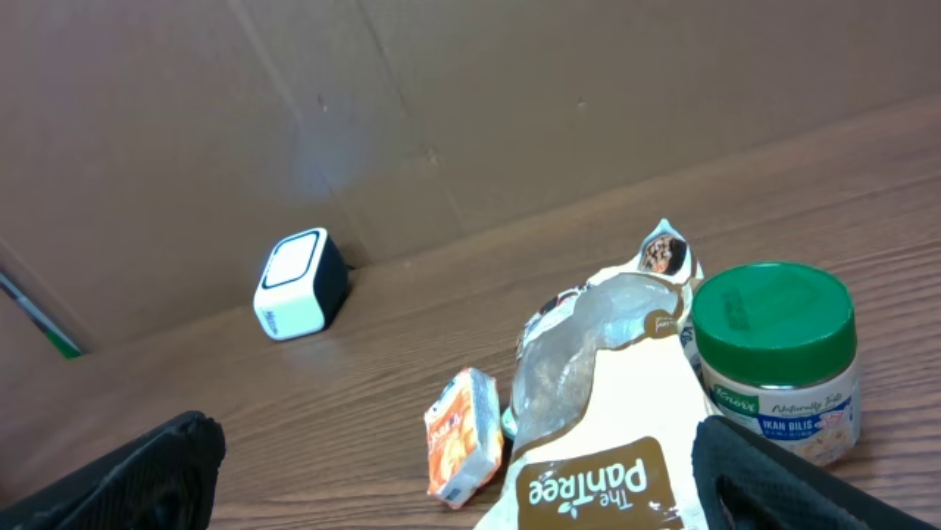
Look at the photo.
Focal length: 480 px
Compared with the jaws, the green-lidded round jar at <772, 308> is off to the right.
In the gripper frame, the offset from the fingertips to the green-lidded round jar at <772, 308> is 14.3 cm to the right, 4.0 cm down and 12.2 cm forward.
